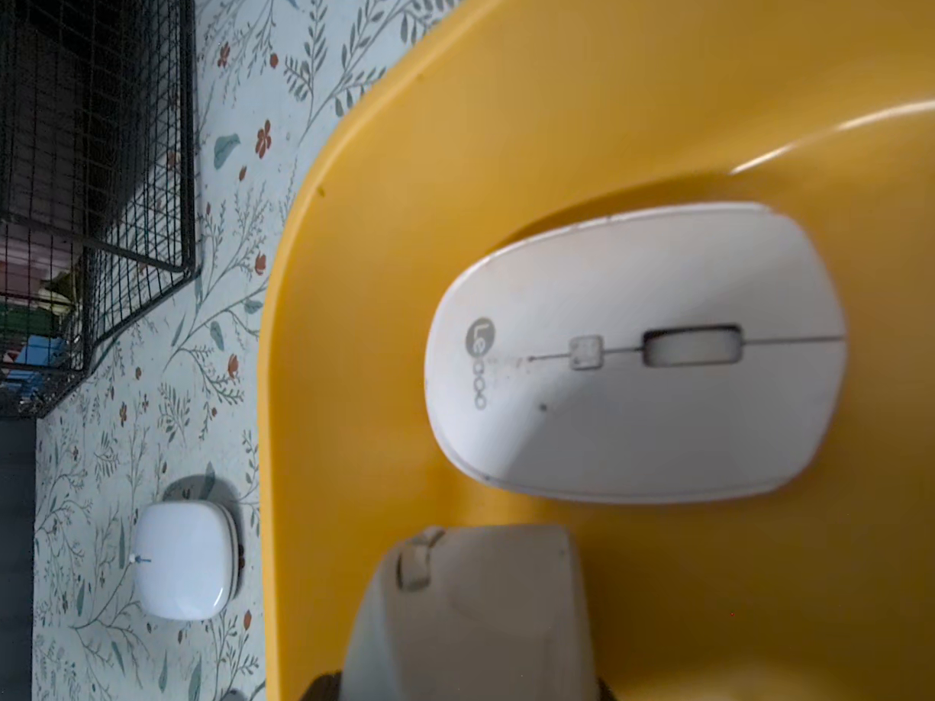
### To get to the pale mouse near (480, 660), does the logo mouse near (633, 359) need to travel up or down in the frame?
down

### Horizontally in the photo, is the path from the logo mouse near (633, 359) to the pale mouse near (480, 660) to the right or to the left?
left

